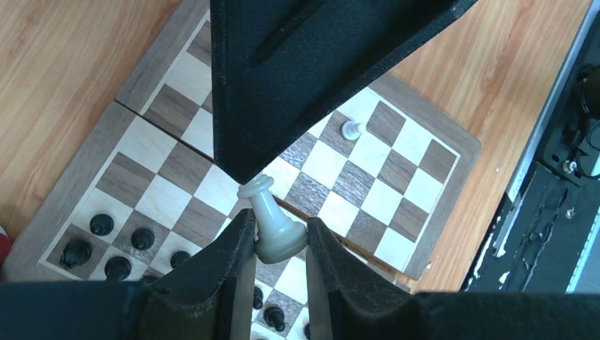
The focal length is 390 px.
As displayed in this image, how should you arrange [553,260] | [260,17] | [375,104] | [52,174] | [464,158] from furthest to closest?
1. [553,260]
2. [464,158]
3. [375,104]
4. [52,174]
5. [260,17]

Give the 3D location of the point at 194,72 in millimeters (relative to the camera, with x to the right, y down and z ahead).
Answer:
(-79, -73, 286)

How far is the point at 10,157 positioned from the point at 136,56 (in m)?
0.119

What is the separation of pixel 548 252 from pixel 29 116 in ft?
1.656

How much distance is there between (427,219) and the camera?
1.139 ft

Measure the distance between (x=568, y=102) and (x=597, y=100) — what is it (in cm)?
2.5

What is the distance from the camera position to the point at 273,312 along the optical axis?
0.980 ft

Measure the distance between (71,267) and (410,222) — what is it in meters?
0.269

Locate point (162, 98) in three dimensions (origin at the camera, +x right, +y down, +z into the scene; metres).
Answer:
(-0.101, -0.052, 0.278)

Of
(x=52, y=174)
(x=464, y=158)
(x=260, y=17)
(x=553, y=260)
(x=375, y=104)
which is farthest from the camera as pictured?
(x=553, y=260)

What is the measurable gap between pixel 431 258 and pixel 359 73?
12.55 inches

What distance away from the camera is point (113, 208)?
267 millimetres

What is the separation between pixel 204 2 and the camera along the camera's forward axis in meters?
0.289

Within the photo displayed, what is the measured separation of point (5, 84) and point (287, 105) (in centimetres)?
27.0

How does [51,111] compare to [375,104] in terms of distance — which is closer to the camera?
[51,111]

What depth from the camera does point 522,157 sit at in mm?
416

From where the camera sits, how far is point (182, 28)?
0.931 feet

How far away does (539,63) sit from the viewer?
422mm

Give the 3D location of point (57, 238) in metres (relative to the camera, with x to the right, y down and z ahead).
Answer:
(-0.167, 0.047, 0.257)

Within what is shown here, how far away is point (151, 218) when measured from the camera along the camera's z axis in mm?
276

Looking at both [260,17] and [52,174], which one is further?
[52,174]

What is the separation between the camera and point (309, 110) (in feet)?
0.358

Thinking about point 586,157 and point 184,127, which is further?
point 586,157
